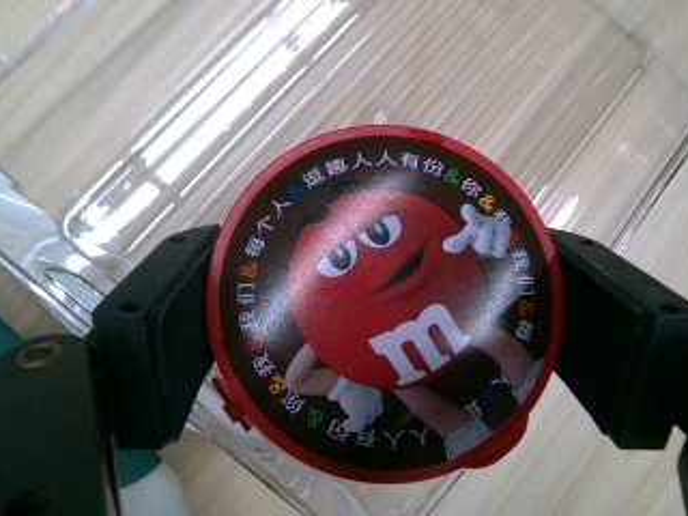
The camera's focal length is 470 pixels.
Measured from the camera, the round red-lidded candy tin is 7.2 centimeters away.
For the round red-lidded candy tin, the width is 5.7 centimeters.
